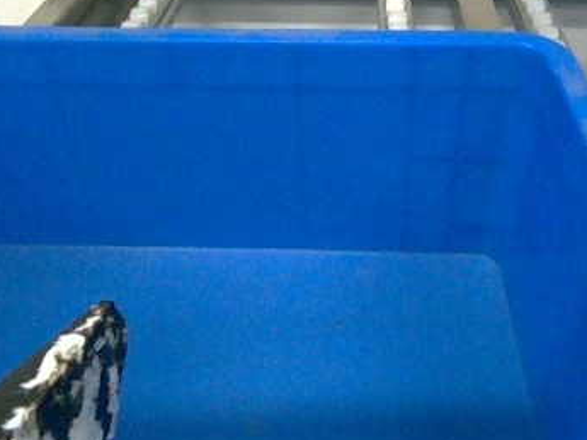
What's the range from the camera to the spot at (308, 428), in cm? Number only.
38.0
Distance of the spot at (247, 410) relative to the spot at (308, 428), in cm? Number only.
3.6
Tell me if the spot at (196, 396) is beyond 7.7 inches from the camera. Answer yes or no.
yes
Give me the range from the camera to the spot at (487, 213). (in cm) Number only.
42.5
